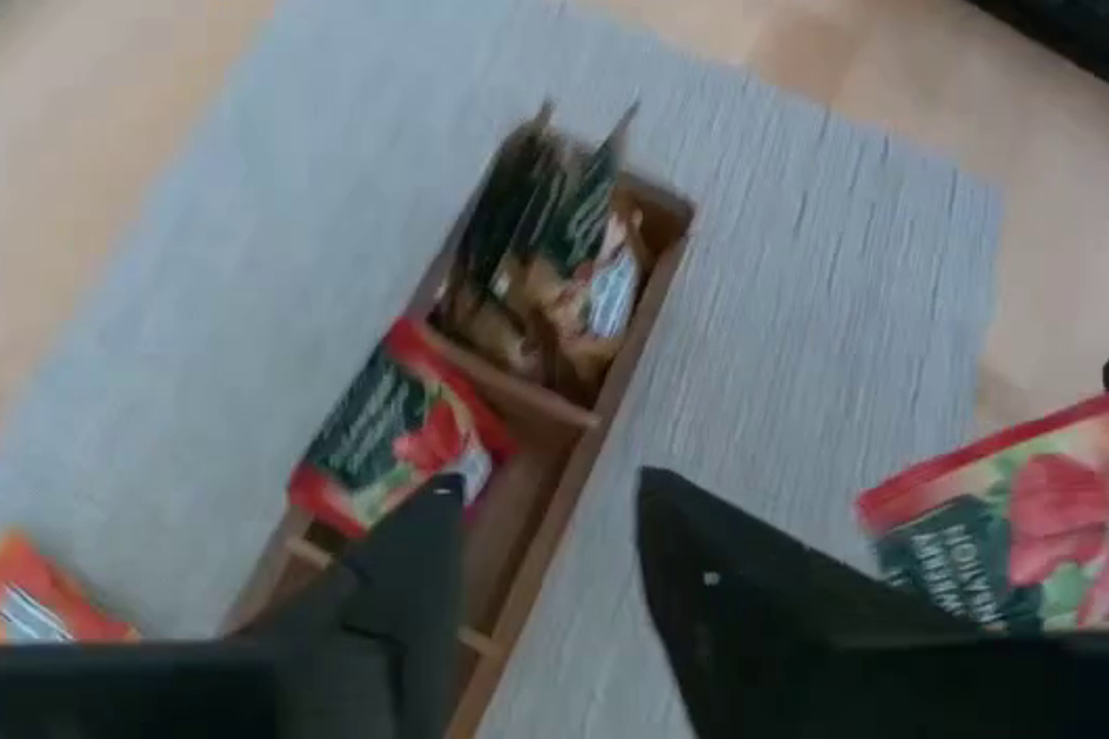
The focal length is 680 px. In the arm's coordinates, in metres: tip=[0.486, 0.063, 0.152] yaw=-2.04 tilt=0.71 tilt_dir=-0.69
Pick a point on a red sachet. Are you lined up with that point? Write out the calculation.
Red sachet: pixel (392, 430)
Spot straight below the gripper: (436, 557)
Error right in the picture ≈ -0.020 m
Error up in the picture ≈ 0.036 m
Picture right, in the arm's axes = (cos(yaw), sin(yaw)) = (cos(-2.04), sin(-2.04)) = (-0.452, -0.892)
Picture up, in the arm's axes = (-sin(yaw), cos(yaw)) = (0.892, -0.452)
Move = error right · picture right + error up · picture up = -0.020 · (-0.452, -0.892) + 0.036 · (0.892, -0.452) = (0.041, 0.002) m
New position = tip + move = (0.486, 0.063) + (0.041, 0.002) = (0.527, 0.065) m
Length of the move = √(0.041² + 0.002²) = 0.041 m
Lined up (within 0.02 m)? 0.041 ≥ 0.02, so no
